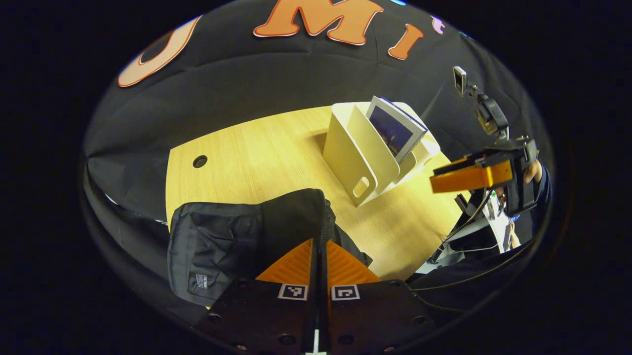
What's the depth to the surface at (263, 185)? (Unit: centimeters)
41.8 cm.

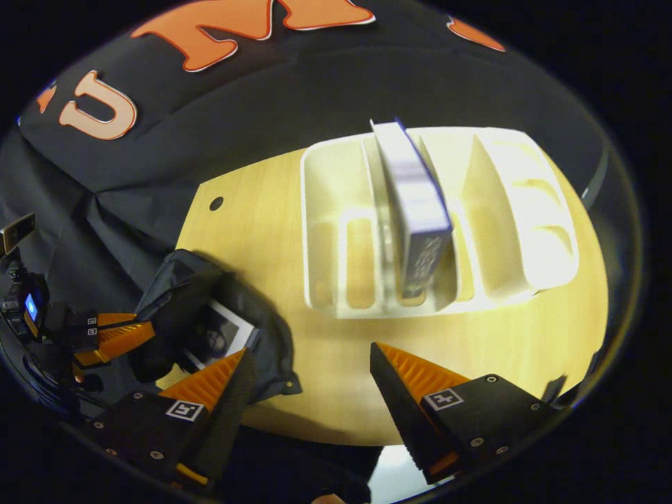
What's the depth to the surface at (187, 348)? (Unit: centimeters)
35.3 cm.

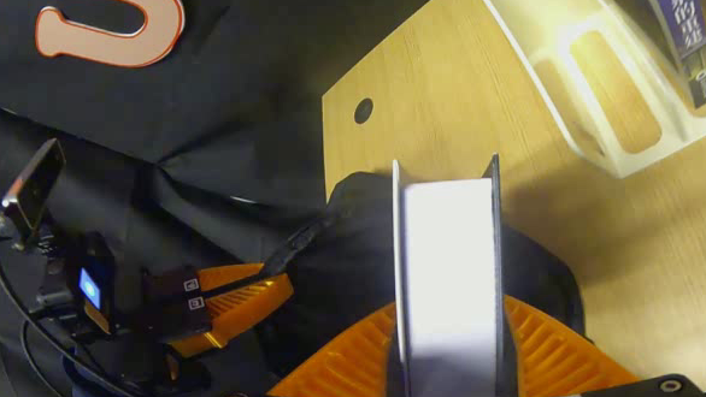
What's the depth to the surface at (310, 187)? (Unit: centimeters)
120.9 cm.

